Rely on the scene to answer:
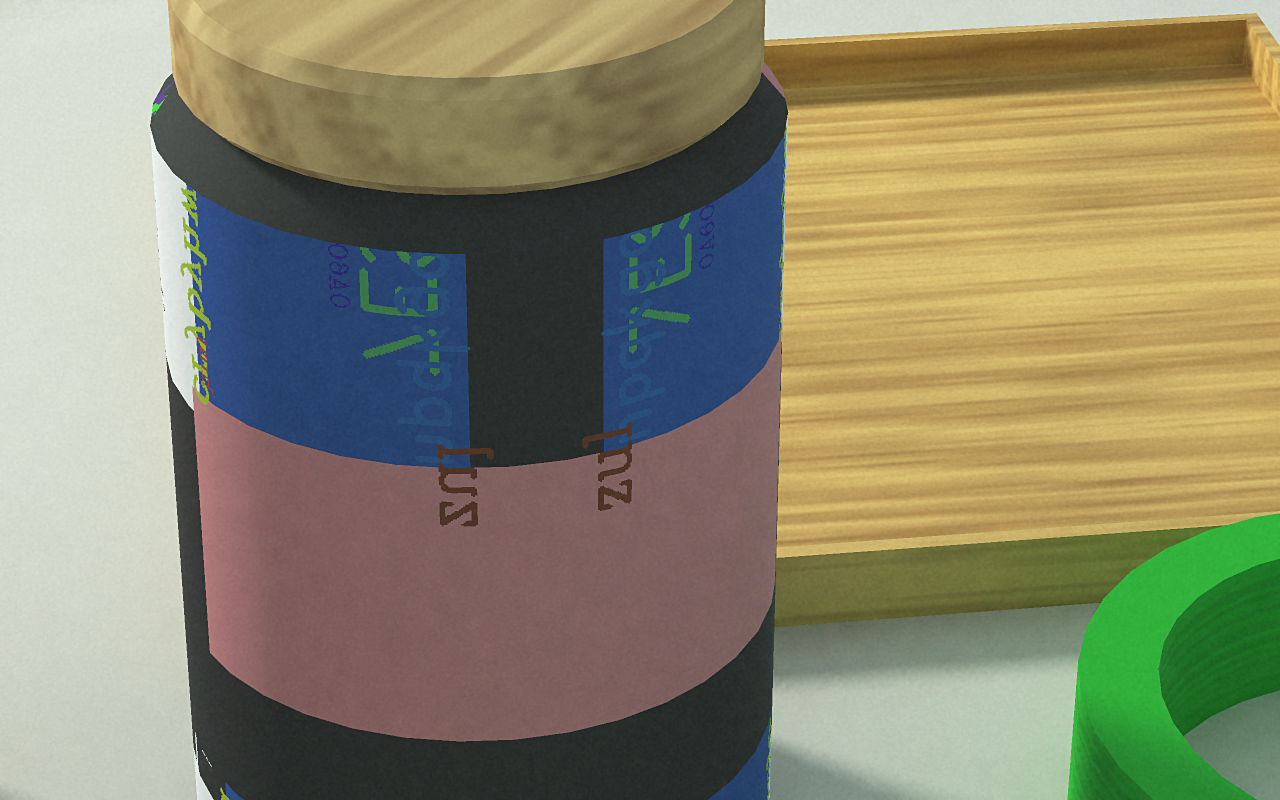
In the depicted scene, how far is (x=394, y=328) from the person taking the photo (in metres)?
0.423

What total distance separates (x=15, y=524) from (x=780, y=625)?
0.410 ft

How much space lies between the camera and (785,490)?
0.581m

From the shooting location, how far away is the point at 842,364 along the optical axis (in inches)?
24.31

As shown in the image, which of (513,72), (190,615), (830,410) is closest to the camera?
(513,72)

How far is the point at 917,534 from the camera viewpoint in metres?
0.570

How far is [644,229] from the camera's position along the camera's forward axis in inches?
16.67

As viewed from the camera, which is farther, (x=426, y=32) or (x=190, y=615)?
(x=190, y=615)

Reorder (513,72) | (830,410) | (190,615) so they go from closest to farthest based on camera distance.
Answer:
(513,72) < (190,615) < (830,410)

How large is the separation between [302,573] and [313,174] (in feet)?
0.176

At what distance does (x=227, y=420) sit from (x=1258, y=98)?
0.325m

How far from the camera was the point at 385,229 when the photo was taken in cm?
41.9

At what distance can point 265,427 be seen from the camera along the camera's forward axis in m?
0.439

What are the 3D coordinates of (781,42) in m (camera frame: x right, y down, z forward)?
(0.028, -0.071, 0.711)

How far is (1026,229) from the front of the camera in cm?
66.2

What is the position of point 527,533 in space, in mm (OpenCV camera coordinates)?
(-14, 16, 437)

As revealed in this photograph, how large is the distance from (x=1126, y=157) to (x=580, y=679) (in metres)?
0.271

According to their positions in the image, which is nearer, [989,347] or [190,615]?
[190,615]

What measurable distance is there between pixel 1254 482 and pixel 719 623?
5.98 inches

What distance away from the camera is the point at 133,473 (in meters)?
0.591

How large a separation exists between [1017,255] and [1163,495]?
85mm

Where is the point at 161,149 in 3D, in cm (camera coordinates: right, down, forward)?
(-5.8, -3.1, 44.0)

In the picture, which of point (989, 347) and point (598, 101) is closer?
point (598, 101)
